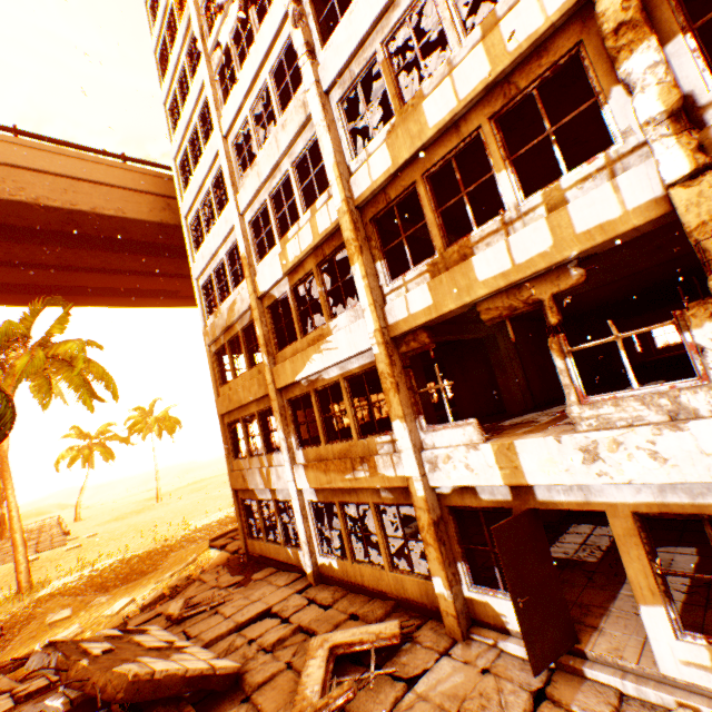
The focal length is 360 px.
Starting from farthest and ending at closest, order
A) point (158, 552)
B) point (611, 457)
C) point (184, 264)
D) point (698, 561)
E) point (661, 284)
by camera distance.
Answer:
1. point (184, 264)
2. point (158, 552)
3. point (661, 284)
4. point (698, 561)
5. point (611, 457)

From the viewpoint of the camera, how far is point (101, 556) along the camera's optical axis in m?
19.7

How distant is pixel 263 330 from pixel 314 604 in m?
7.67

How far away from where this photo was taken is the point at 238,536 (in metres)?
17.5

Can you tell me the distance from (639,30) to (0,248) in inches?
974

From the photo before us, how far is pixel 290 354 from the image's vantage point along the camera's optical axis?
34.3ft

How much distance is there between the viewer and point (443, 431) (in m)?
6.68

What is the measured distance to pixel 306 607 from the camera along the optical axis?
8.94m

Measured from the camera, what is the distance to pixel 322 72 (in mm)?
8266

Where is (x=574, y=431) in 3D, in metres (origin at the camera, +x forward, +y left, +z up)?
(5.12, -3.14, -1.08)

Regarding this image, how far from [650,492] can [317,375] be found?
7.04m

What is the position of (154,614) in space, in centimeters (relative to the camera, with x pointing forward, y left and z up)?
(1112, 631, -808)

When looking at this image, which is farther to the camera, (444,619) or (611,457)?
(444,619)

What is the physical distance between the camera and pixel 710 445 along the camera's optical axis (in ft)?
12.9

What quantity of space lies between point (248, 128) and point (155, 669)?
14796 mm

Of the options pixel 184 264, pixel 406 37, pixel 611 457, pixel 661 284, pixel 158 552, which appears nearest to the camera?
pixel 611 457

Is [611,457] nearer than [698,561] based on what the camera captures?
Yes

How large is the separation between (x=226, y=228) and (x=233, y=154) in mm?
2464

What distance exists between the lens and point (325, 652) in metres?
6.38

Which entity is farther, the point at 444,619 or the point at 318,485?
the point at 318,485

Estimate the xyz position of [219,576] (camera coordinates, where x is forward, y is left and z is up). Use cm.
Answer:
(1305, 499, -809)

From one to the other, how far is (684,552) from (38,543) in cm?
3910

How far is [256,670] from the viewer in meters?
6.82
